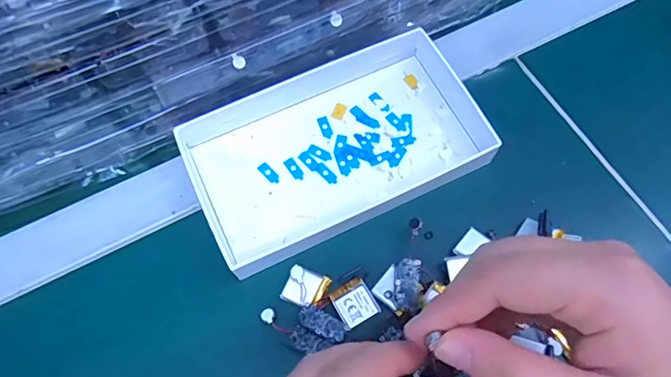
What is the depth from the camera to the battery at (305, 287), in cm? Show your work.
Opposite edges: (287, 280), (324, 295)
Actual size across the view ≈ 2.3 cm
Size in pixels = √((324 − 287)² + (295 − 280)²) = 40 px
Focal length ≈ 490 px
Distance from the camera = focal length × actual size / size in pixels = 490 × 2.3 / 40 = 28.2 cm
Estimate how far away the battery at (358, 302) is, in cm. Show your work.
Opposite edges: (343, 284), (365, 321)
Actual size across the view ≈ 2.4 cm
Size in pixels = √((365 − 343)² + (321 − 284)²) = 43 px
Distance from the camera = focal length × actual size / size in pixels = 490 × 2.4 / 43 = 27.3 cm
